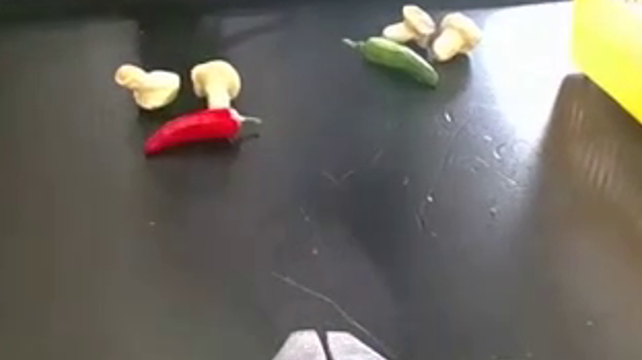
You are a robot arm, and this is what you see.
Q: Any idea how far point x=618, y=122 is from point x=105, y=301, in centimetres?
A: around 31.9 centimeters
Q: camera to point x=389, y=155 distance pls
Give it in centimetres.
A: around 37.9 centimeters
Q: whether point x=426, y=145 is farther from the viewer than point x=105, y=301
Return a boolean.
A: true
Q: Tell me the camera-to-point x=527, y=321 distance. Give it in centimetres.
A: around 29.4 centimeters
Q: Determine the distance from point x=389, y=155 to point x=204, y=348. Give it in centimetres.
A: around 16.3 centimeters
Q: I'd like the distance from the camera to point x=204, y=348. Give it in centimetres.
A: around 26.9 centimeters
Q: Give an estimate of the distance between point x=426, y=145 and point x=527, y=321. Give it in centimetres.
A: around 13.0 centimeters
